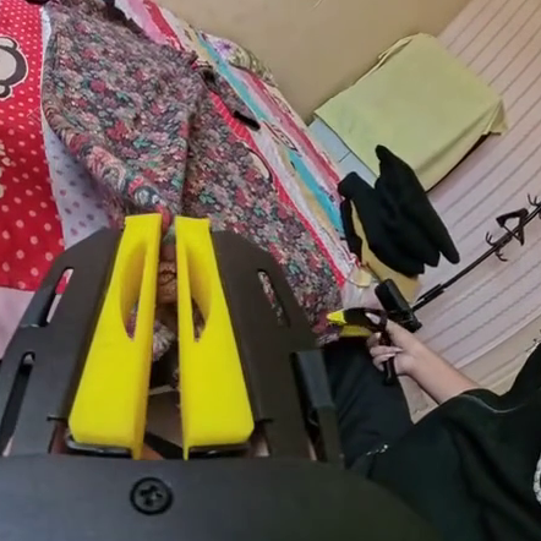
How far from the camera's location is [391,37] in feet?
8.565

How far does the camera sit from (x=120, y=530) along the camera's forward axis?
4.3cm

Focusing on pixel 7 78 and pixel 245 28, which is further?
pixel 245 28

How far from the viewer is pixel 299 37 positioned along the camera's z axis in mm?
2210

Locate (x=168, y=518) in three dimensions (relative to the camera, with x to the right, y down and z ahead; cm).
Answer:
(-1.3, 4.1, 4.7)

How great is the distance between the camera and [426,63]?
2.616 m

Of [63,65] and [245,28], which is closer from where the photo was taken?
[63,65]

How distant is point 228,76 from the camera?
153.9 cm

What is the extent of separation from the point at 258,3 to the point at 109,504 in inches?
97.46

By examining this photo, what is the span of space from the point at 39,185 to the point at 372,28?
3025 millimetres

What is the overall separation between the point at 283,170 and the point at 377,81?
2.271m

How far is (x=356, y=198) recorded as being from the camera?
136.2 cm

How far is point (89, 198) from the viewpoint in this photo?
41.2 cm

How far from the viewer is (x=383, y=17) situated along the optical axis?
2.378 meters

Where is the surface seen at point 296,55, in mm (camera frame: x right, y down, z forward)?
(284, -1593, 2349)

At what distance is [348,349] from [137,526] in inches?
34.57

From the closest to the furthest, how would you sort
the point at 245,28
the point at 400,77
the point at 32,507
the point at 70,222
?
1. the point at 32,507
2. the point at 70,222
3. the point at 245,28
4. the point at 400,77

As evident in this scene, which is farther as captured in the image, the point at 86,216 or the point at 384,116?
the point at 384,116

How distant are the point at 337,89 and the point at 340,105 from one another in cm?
15.5

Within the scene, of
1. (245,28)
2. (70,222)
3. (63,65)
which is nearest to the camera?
(70,222)

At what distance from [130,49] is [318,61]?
2.122 metres

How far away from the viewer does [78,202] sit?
0.395m

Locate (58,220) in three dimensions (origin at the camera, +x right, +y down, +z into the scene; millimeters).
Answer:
(-248, -55, 352)
